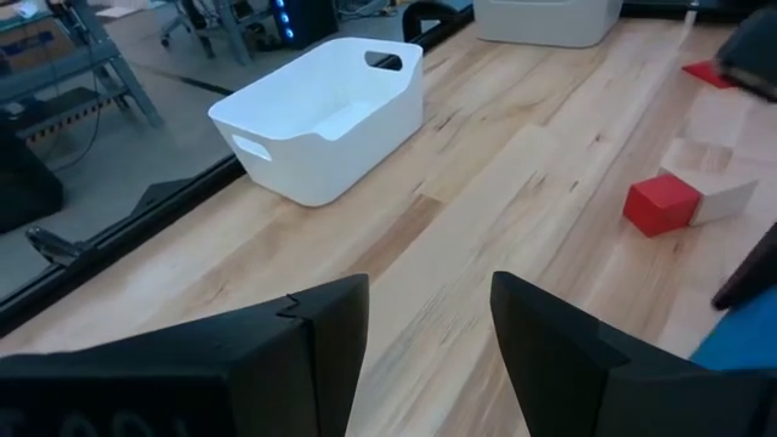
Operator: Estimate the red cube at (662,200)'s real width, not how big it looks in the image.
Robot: The red cube at (662,200): about 47 millimeters.
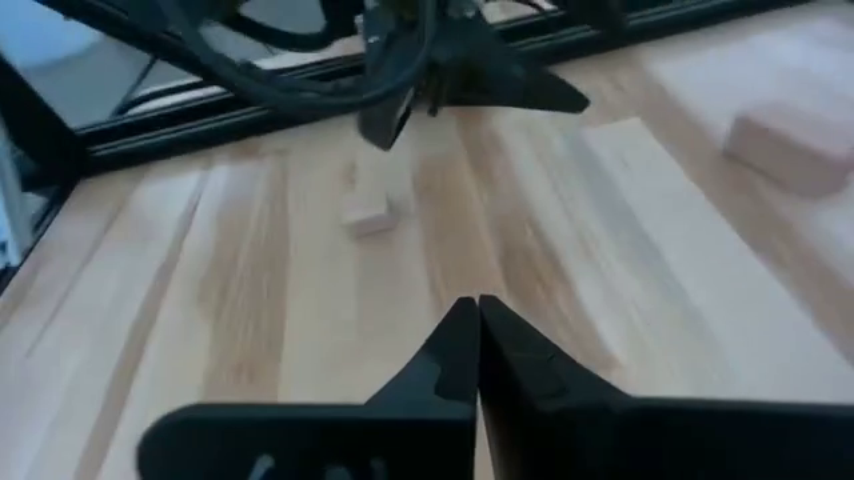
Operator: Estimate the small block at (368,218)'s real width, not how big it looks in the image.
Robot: The small block at (368,218): about 37 millimeters.
